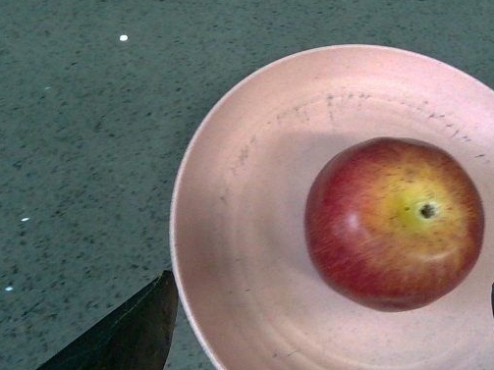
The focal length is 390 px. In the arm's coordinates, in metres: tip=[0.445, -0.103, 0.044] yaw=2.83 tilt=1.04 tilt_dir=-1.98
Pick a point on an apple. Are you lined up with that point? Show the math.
Apple: pixel (395, 220)
Spot straight below the gripper: (274, 349)
Gap right in the picture ≈ 0.034 m
Gap up in the picture ≈ 0.038 m
Picture right, in the arm's axes = (cos(yaw), sin(yaw)) = (cos(2.83), sin(2.83)) = (-0.952, 0.307)
Picture up, in the arm's axes = (-sin(yaw), cos(yaw)) = (-0.307, -0.952)
Move = gap right * picture right + gap up * picture up = 0.034 * (-0.952, 0.307) + 0.038 * (-0.307, -0.952) = (-0.044, -0.026) m
Target = tip + move = (0.445, -0.103) + (-0.044, -0.026) = (0.401, -0.129) m
Length of the move = sqrt((-0.044)^2 + (-0.026)^2) = 0.051 m
Lined up (within 0.02 m)? 0.051 >= 0.02, so no
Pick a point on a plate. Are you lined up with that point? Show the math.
Plate: pixel (329, 366)
Spot straight below the gripper: (274, 349)
Gap right in the picture ≈ 0.027 m
Gap up in the picture ≈ -0.006 m
Picture right, in the arm's axes = (cos(yaw), sin(yaw)) = (cos(2.83), sin(2.83)) = (-0.952, 0.307)
Picture up, in the arm's axes = (-sin(yaw), cos(yaw)) = (-0.307, -0.952)
Move = gap right * picture right + gap up * picture up = 0.027 * (-0.952, 0.307) + (-0.006) * (-0.307, -0.952) = (-0.024, 0.014) m
Target = tip + move = (0.445, -0.103) + (-0.024, 0.014) = (0.421, -0.089) m
Length of the move = sqrt((-0.024)^2 + 0.014^2) = 0.028 m
Lined up (within 0.02 m)? 0.028 >= 0.02, so no
